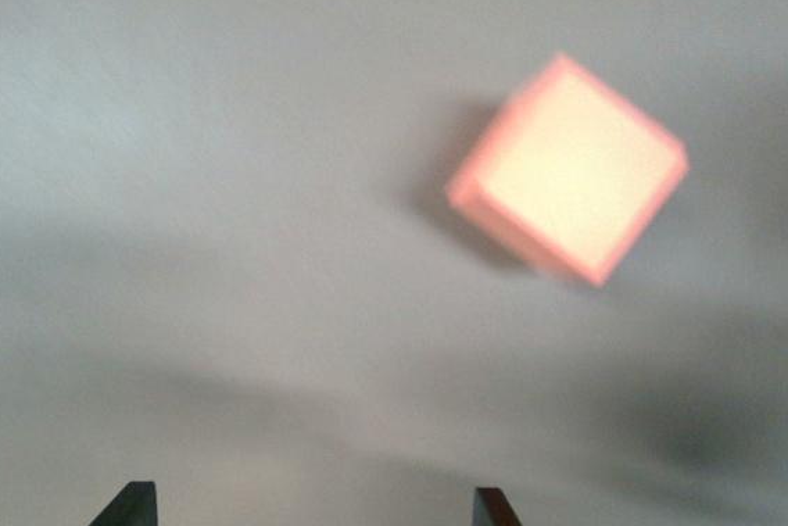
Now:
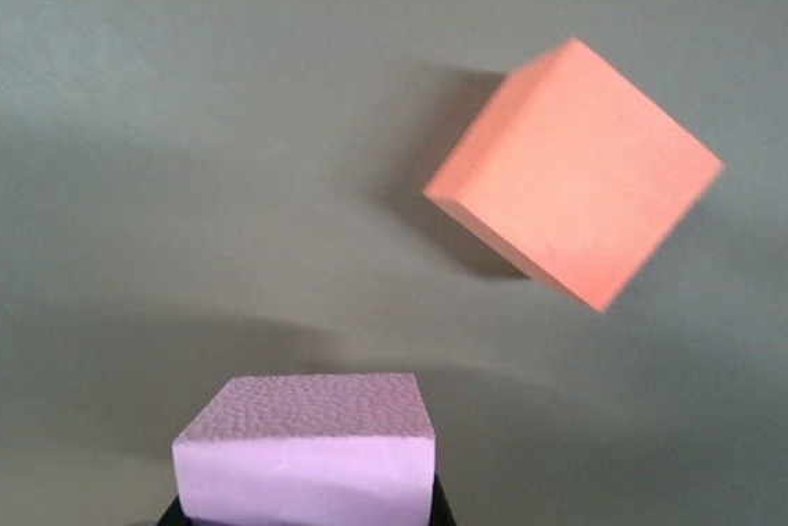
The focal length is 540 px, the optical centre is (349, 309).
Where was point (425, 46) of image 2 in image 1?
[444, 76]
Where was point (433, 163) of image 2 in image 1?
[452, 169]
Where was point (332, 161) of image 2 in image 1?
[368, 168]
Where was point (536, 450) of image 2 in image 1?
[550, 424]
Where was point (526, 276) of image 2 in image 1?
[534, 266]
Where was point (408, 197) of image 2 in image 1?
[432, 198]
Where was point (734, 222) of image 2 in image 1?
[712, 219]
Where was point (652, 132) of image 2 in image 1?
[629, 128]
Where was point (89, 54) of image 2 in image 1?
[173, 84]
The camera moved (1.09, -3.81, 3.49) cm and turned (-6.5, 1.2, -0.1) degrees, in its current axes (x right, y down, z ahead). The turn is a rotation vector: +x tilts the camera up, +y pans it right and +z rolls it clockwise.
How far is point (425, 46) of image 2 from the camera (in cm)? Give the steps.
Match in image 1: (444, 76)
Lens distortion: small
Without the rotation = (444, 76) rotated by (6.5, -1.2, 0.1) degrees = (438, 0)
Parallax in y = 0 - 46 = -46 px
Pixels from centre = 0 - 309 = -309 px
Depth = (focal length × move down - pixels from centre × move ahead) / parallax = (540 × (-3.81) - (-309) × 3.49) / (-46) = (-2057.4 - (-1078.41)) / (-46) = -978.99 / (-46) = 21.3 cm
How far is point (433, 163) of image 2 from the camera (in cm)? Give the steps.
Match in image 1: (452, 169)
Lens distortion: small
Without the rotation = (452, 169) rotated by (6.5, -1.2, 0.1) degrees = (444, 102)
Parallax in y = 102 - 163 = -61 px
Pixels from centre = 102 - 309 = -207 px
Depth = (focal length × move down - pixels from centre × move ahead) / parallax = (540 × (-3.81) - (-207) × 3.49) / (-61) = (-2057.4 - (-722.43)) / (-61) = -1334.97 / (-61) = 21.9 cm
